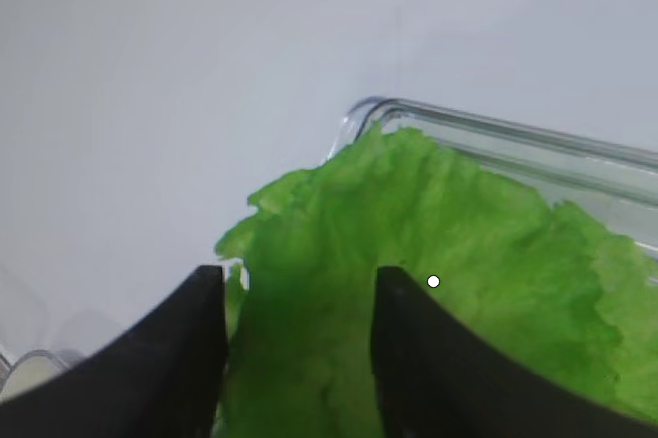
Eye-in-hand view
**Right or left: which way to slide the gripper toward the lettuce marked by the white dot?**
Right

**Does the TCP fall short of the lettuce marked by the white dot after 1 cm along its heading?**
Yes

